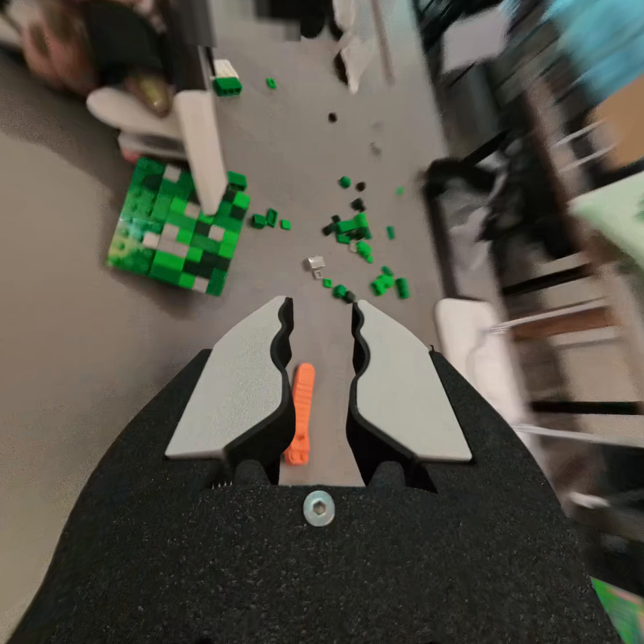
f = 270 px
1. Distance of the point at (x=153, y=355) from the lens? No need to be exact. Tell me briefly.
I'd say 0.16 metres.
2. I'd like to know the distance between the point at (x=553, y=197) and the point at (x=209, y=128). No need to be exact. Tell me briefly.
Looks like 1.79 metres.
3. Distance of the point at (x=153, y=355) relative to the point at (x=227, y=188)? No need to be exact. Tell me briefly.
About 0.11 metres.
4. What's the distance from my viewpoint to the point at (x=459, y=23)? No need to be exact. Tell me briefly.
About 2.21 metres.
